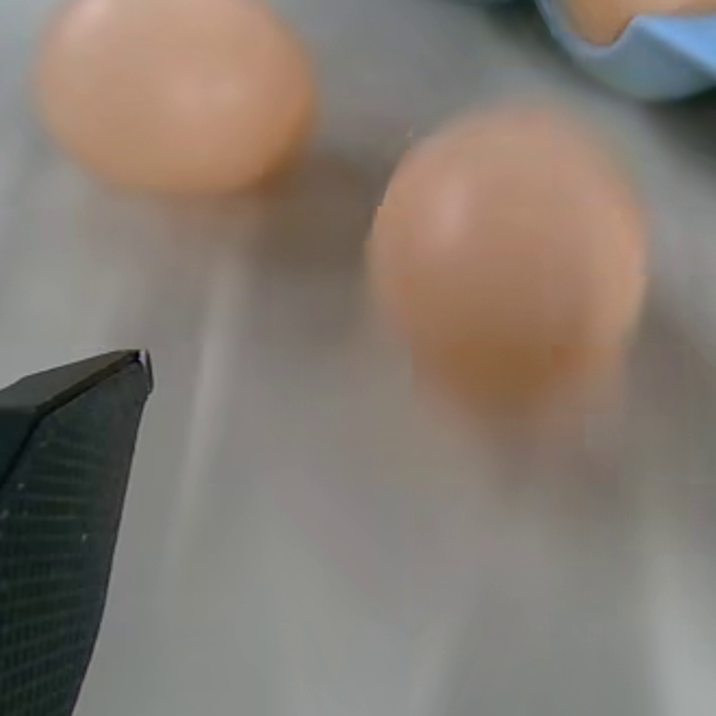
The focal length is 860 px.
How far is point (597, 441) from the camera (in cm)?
13.0
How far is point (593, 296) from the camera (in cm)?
11.4
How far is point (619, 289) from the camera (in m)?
0.118
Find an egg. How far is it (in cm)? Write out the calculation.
Location: (174, 81)
Opposite edges: (35, 76), (313, 90)
Apparent size = sqrt((313 - 35)^2 + (90 - 76)^2) = 278 px
Actual size ≈ 4.7 cm
Distance = focal length * actual size / apparent size = 860 * 4.7 / 278 = 14.5 cm
